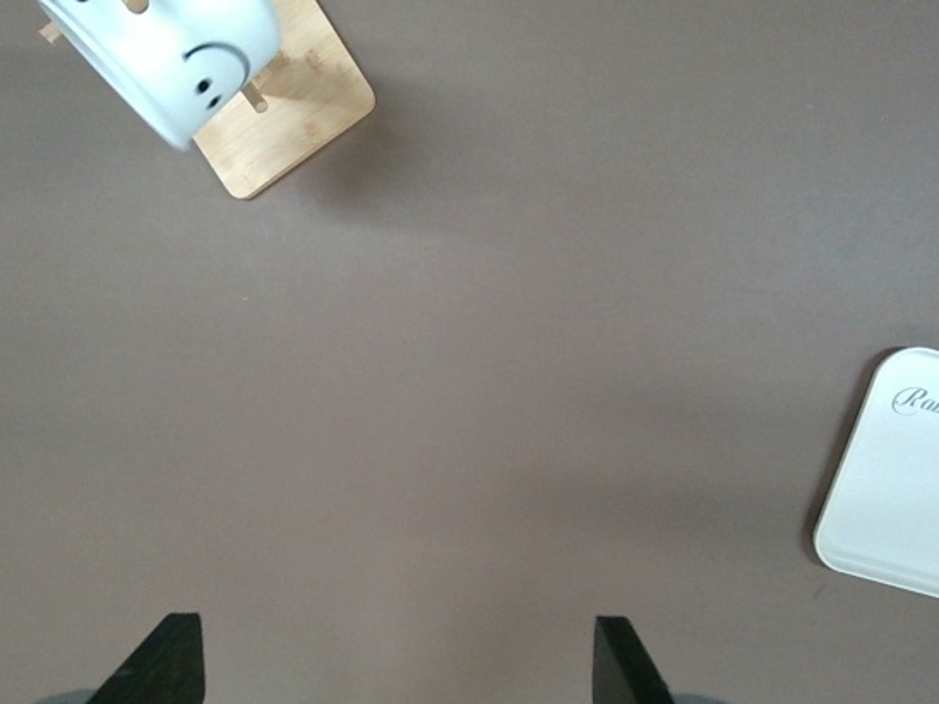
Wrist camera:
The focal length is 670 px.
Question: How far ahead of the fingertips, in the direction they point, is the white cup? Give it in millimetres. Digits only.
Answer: 183

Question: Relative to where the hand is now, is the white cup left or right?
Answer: left

